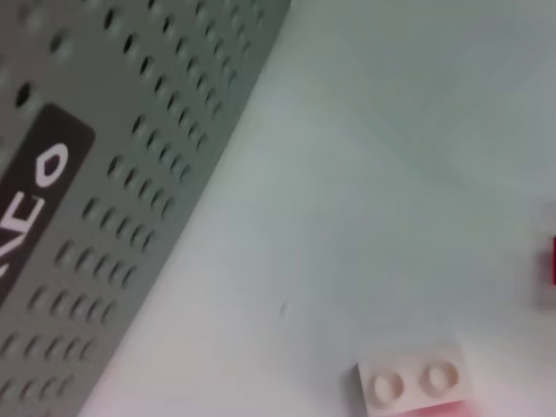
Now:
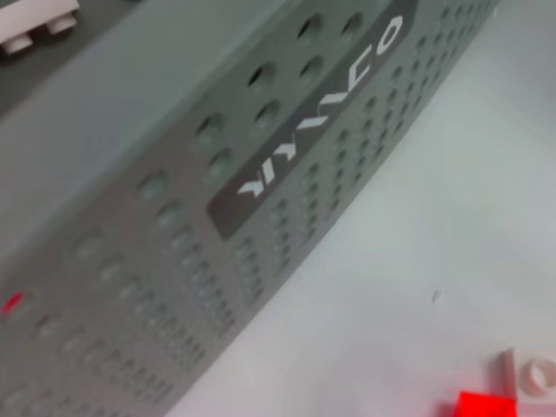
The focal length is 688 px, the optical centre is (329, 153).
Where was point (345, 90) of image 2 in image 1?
[16, 236]
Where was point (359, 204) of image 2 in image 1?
[194, 246]
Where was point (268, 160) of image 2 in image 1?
out of view
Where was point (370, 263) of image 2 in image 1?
[213, 305]
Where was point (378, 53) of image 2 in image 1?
[46, 185]
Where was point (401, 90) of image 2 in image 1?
[151, 167]
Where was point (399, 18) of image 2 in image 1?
[55, 149]
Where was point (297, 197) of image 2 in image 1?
[37, 323]
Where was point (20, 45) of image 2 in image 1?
out of view
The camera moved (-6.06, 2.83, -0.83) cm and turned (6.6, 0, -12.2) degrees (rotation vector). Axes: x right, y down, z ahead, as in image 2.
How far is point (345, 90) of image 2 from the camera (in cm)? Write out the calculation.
Match in image 1: (16, 236)
Lens distortion: small
With the camera's turn undone = (16, 236) rotated by (-6.6, 0, 12.2) degrees = (-8, 247)
Disparity in x = -8 − 345 = -353 px
Pixels from centre = -8 − 329 = -337 px
Depth = (focal length × move right − pixels from centre × move ahead) ÷ disparity = (688 × (-6.06) − (-337) × (-0.83)) ÷ (-353) = (-4169.28 − 279.71) ÷ (-353) = -4448.99 ÷ (-353) = 12.6 cm
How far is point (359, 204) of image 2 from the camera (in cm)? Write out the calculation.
Match in image 1: (194, 246)
Lens distortion: small
With the camera's turn undone = (194, 246) rotated by (-6.6, 0, 12.2) degrees = (166, 296)
Disparity in x = 166 − 359 = -193 px
Pixels from centre = 166 − 329 = -163 px
Depth = (focal length × move right − pixels from centre × move ahead) ÷ disparity = (688 × (-6.06) − (-163) × (-0.83)) ÷ (-193) = (-4169.28 − 135.29) ÷ (-193) = -4304.57 ÷ (-193) = 22.3 cm
